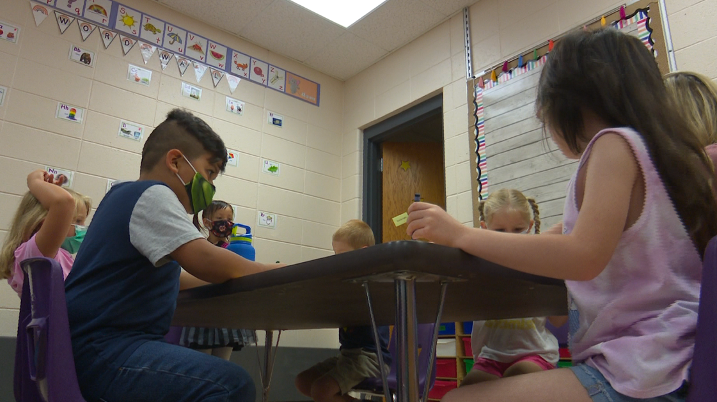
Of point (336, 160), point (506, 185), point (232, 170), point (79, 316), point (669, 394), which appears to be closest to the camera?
point (669, 394)

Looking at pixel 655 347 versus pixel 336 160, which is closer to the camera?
pixel 655 347

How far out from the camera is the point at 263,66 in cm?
416

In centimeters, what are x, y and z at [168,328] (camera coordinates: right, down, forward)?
(-43, 29, 112)

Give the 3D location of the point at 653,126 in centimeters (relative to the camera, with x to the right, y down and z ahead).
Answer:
(46, -12, 78)

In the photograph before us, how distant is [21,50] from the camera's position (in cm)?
297

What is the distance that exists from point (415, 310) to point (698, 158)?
1.70ft

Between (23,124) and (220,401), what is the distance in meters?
2.76

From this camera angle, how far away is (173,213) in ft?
3.49

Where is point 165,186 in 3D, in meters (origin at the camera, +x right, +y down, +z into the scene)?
(-0.45, -0.03, 1.14)

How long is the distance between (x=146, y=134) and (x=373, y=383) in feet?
7.85

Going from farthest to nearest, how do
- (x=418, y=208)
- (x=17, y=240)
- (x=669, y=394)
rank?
(x=17, y=240)
(x=418, y=208)
(x=669, y=394)

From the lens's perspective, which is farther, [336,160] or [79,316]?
[336,160]

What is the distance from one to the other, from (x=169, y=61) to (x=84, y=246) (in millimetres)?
2804

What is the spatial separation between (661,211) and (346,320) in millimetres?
1039

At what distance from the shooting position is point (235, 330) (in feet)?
8.21

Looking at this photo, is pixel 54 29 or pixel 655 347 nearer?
pixel 655 347

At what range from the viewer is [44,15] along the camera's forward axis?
10.1 ft

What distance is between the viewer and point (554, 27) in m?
3.10

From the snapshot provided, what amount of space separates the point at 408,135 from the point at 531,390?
13.5 ft

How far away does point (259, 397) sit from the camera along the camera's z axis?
3.31m

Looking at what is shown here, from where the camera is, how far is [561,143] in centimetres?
91

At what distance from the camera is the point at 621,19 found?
108 inches
